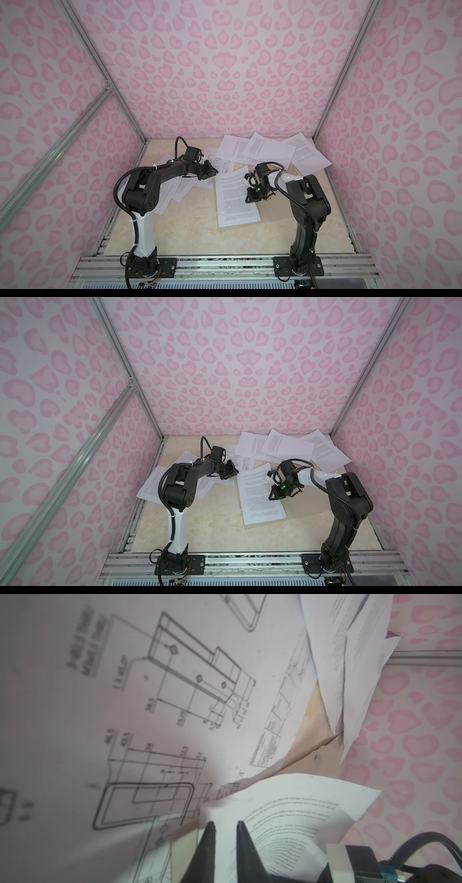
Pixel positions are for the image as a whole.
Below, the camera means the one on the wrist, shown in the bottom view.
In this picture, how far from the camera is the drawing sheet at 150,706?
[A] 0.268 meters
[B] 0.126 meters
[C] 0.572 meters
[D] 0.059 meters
D
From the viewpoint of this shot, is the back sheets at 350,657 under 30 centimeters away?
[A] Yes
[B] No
A
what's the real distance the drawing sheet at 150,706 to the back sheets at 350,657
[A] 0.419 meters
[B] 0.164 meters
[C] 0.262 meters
C
